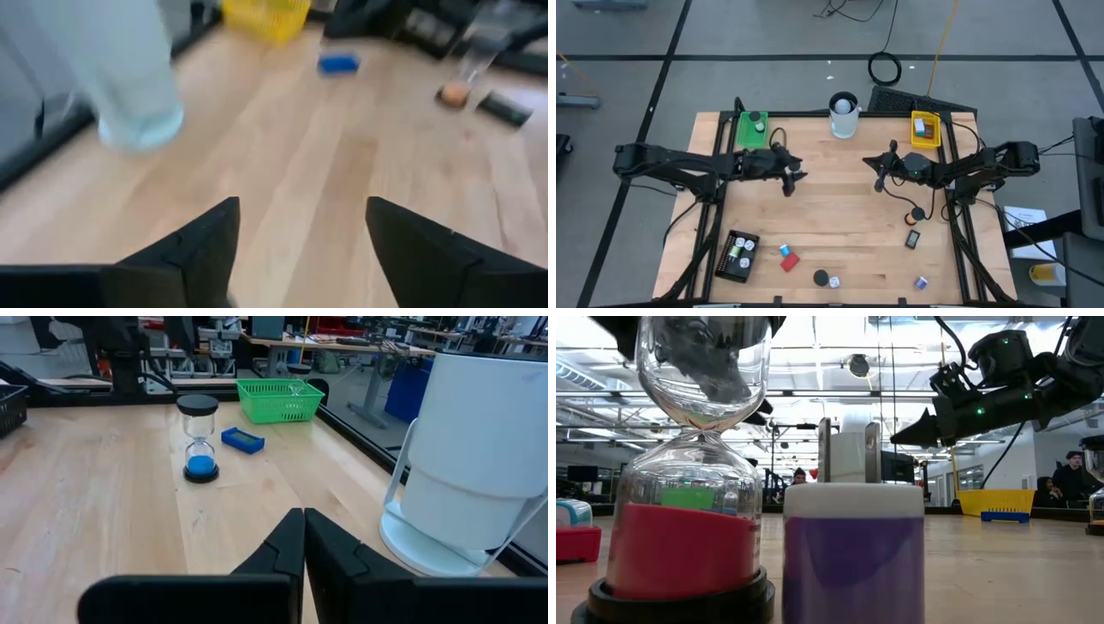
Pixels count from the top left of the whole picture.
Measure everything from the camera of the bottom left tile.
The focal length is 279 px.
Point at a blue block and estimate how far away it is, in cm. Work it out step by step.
Pixel: (242, 442)
Opposite edges: (221, 432), (263, 448)
Size in pixels = sqrt((263 - 221)^2 + (448 - 432)^2) = 45 px
Physical size ≈ 7.2 cm
Depth = focal length * physical size / size in pixels = 279 * 7.2 / 45 = 44.6 cm
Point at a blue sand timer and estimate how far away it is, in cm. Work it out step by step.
Pixel: (199, 438)
Opposite edges: (197, 394), (198, 482)
Size in pixels = sqrt((198 - 197)^2 + (482 - 394)^2) = 88 px
Physical size ≈ 10.6 cm
Depth = focal length * physical size / size in pixels = 279 * 10.6 / 88 = 33.6 cm
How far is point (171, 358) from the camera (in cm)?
194.3
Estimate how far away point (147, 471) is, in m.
0.359
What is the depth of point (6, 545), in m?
0.244
